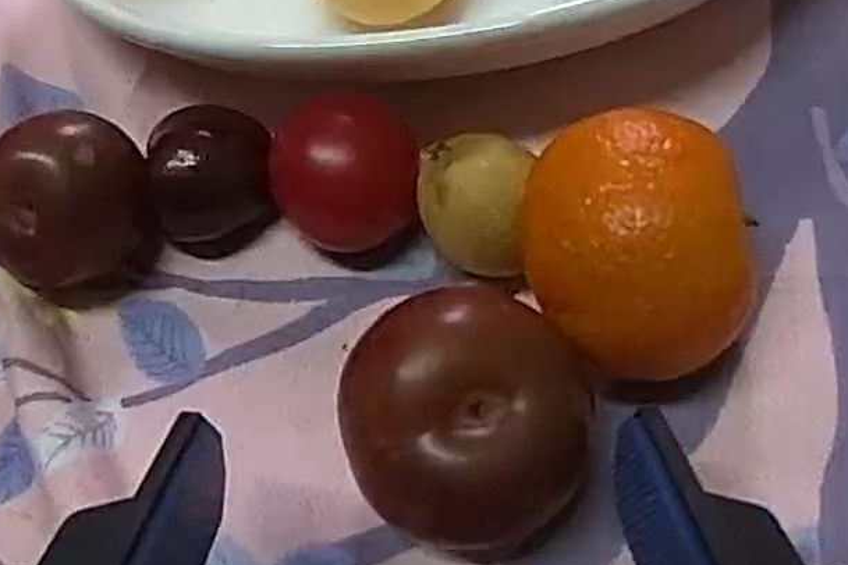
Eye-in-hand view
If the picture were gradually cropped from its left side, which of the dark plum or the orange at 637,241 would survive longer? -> the orange
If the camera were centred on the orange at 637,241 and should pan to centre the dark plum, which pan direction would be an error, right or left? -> right
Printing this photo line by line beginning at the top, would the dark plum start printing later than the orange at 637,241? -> yes
